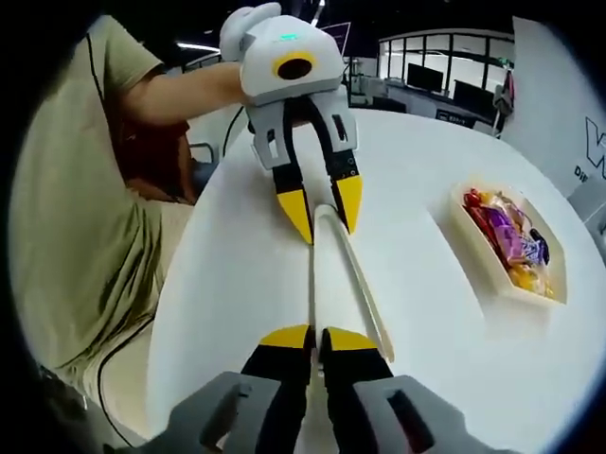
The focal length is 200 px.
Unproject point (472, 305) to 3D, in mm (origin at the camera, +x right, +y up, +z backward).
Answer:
(129, -56, -120)

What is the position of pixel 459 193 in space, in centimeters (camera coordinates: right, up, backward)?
(16.1, 4.9, -17.6)

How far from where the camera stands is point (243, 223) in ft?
0.63

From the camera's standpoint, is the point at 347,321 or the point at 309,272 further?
the point at 309,272

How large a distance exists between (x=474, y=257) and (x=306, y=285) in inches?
6.46

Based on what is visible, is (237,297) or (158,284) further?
(158,284)

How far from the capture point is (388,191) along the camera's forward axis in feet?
0.72

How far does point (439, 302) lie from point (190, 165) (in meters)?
0.82

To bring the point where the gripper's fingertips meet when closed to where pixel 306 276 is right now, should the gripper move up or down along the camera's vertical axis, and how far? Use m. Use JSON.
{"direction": "up", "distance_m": 0.026}

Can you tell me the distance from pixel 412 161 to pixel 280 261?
0.26m

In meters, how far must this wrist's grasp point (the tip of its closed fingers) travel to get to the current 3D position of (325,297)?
0.02

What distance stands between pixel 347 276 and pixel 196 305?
121 millimetres

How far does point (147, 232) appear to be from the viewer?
0.23m

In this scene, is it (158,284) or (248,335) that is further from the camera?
(158,284)

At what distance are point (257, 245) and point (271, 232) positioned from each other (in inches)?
0.75

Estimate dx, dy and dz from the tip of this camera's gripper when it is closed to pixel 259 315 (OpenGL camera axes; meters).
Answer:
(-0.049, 0.001, 0.000)

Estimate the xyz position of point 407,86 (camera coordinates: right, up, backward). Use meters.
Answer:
(1.275, 2.073, -1.935)

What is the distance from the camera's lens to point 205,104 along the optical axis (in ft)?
0.61

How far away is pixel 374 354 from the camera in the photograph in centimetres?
7.3

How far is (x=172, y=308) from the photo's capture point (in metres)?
0.13

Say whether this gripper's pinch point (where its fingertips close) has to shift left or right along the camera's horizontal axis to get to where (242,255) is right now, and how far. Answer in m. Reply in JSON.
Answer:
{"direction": "left", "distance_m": 0.073}

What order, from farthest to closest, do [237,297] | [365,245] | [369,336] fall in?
[365,245] → [237,297] → [369,336]

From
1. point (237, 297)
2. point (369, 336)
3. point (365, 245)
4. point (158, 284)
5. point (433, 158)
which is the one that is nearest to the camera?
point (369, 336)

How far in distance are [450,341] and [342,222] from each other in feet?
0.43

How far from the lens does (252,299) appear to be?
137 mm

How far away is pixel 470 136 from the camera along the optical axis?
46.5 centimetres

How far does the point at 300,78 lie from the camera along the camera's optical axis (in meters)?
0.11
